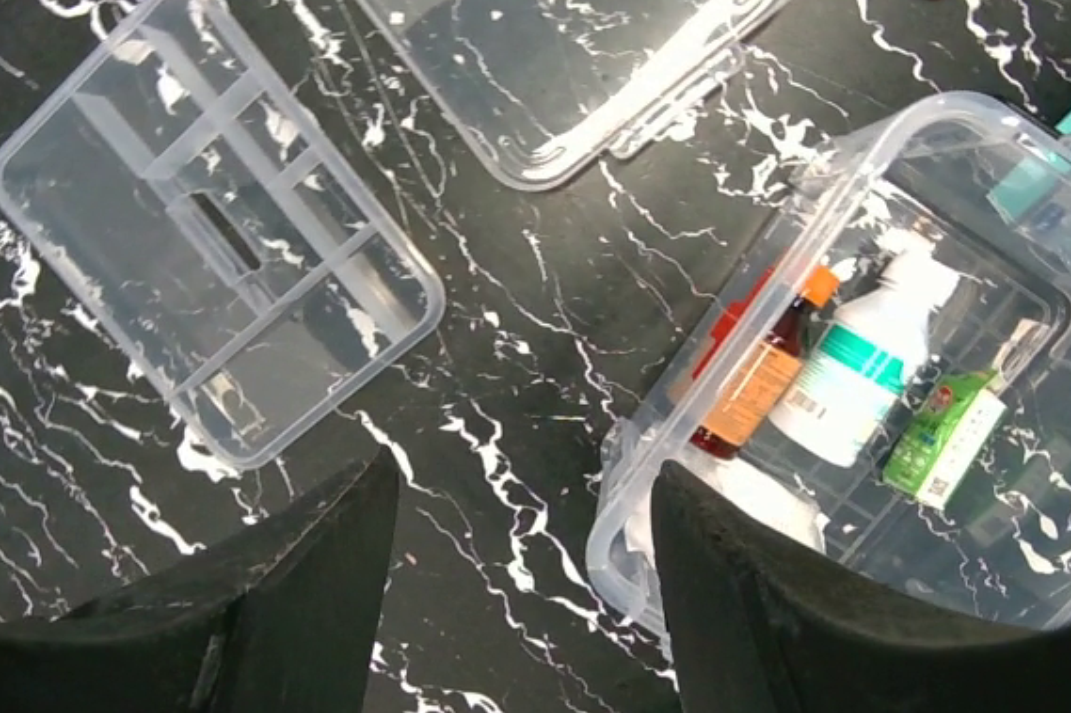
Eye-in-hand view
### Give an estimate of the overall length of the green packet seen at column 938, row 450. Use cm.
I'd put the green packet seen at column 938, row 450 at 6.7 centimetres.

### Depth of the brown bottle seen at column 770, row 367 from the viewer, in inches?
Estimated at 13.1 inches.

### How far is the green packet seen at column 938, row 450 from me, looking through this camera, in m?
0.344 metres, roughly.

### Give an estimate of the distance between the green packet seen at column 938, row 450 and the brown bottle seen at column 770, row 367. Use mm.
Looks like 93 millimetres.

